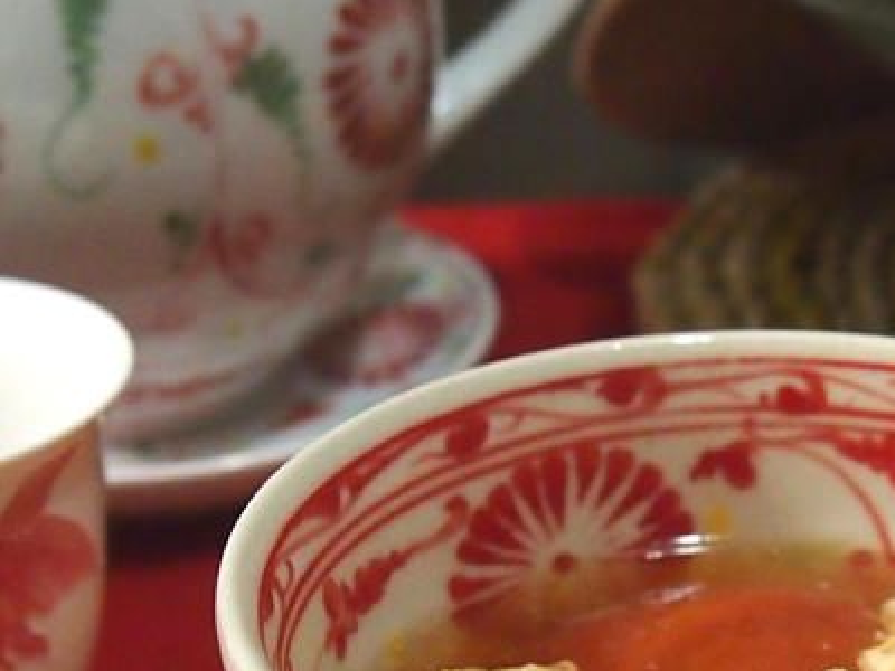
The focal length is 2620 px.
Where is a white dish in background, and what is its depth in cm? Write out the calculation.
Position in the image: (325, 381)
Endpoints: (124, 515), (486, 273)
Span in pixels = √((486 - 124)² + (515 - 273)²) = 435 px
True span ≈ 7.2 cm
Depth = focal length × true span / span in pixels = 2620 × 7.2 / 435 = 43.4 cm
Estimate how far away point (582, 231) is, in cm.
51.6
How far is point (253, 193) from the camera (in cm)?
38.6
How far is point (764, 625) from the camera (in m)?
0.310
